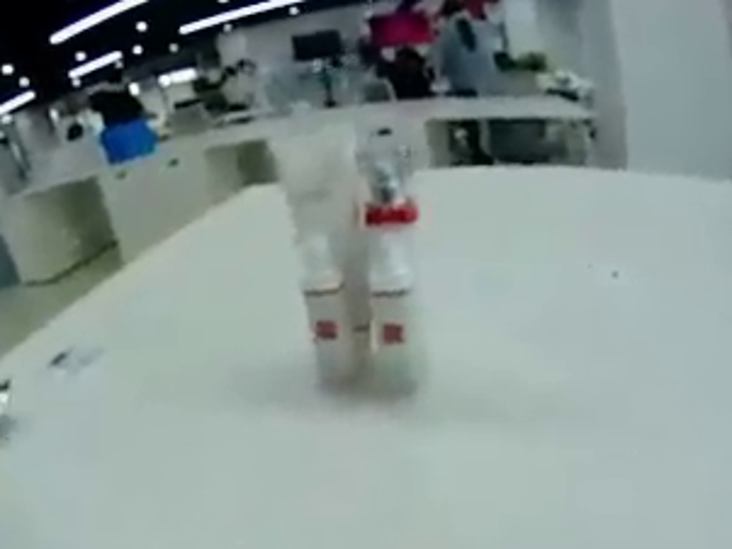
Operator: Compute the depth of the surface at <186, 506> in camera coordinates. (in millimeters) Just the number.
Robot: 274
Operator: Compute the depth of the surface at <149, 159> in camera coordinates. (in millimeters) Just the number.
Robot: 2698
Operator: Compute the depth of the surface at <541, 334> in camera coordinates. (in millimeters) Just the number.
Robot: 422
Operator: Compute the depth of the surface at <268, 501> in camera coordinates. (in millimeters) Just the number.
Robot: 275
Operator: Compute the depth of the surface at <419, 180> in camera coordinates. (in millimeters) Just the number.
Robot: 1003
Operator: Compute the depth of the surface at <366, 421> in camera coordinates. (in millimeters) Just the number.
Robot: 339
